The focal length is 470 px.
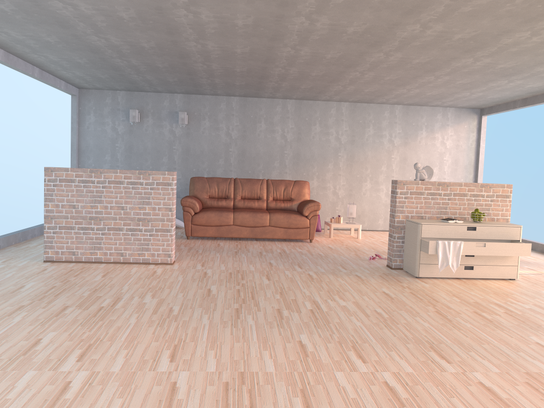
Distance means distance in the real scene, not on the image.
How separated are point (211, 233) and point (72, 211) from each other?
2.45 m

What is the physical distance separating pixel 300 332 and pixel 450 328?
113 cm

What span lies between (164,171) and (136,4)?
6.07 ft

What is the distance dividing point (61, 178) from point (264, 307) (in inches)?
112

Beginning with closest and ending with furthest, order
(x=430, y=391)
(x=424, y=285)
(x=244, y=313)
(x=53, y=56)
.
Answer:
1. (x=430, y=391)
2. (x=244, y=313)
3. (x=424, y=285)
4. (x=53, y=56)

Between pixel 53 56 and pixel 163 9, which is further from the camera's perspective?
pixel 53 56

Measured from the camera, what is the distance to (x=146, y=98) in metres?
8.74

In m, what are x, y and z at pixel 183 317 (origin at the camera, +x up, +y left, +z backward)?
(-0.84, 0.65, -3.49)

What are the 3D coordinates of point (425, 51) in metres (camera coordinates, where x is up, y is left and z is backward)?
(1.66, -1.68, -5.15)

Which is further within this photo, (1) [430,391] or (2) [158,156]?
(2) [158,156]

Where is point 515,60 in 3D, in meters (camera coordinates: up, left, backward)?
(1.64, -2.77, -5.37)

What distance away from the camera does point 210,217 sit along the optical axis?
724cm

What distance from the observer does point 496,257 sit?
17.0 ft

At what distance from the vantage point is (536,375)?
270 cm

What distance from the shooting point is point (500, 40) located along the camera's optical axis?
181 inches

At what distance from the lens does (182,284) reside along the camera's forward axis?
4481 mm

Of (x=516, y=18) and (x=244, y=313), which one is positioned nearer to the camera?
(x=244, y=313)

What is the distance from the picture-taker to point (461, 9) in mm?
3817

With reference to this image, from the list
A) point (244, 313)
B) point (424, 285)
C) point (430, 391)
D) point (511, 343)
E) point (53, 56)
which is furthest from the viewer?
point (53, 56)

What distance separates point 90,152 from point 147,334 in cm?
642

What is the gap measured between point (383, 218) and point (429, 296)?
4975 millimetres

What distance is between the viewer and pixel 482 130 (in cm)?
920

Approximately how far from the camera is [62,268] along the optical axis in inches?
196
